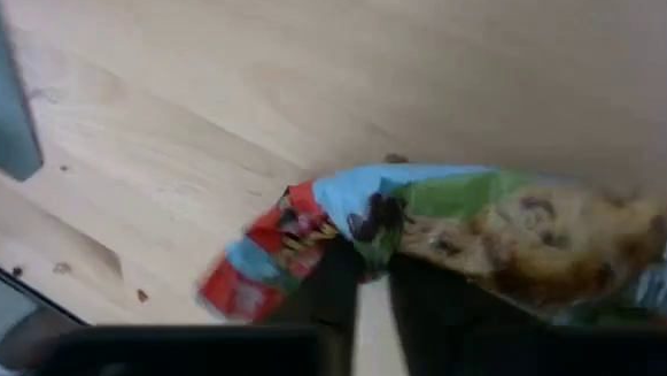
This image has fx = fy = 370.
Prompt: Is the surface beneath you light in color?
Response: Yes, the surface is a pale wood color.

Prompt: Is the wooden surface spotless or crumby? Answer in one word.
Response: Crumby

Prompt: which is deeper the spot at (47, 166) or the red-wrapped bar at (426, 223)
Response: the spot at (47, 166)

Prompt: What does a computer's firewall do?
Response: A firewall monitors network traffic and blocks connections that its rules do not allow.

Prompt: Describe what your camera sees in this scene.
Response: A colorful snack-like wrapper in red, blue, green and tan lies across a pale wooden surface, with the dark fingers of my gripper at it. Small brown crumbs are scattered on the wood. Parts of a grey-teal object and a dark-edged object show at the left side.

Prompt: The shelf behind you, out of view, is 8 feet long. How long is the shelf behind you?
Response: 8 feet

